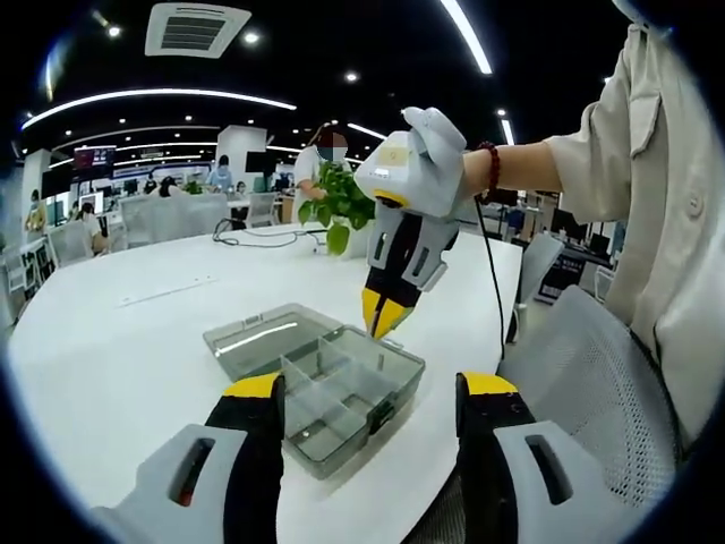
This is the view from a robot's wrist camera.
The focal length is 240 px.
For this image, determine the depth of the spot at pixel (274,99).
337.8 centimeters
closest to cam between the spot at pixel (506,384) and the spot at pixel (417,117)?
The spot at pixel (506,384)
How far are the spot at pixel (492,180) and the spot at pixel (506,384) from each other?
18.5 centimeters
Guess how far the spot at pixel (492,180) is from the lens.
19.6 centimeters
